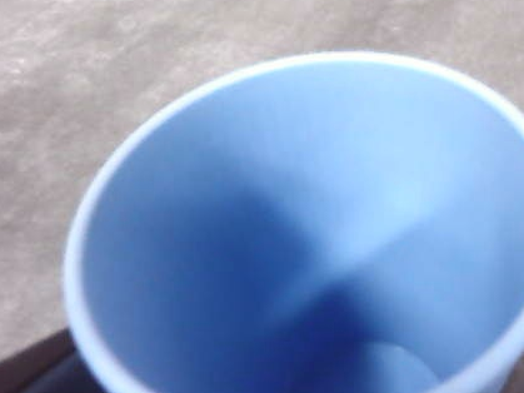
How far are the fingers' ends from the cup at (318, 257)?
About 23mm.

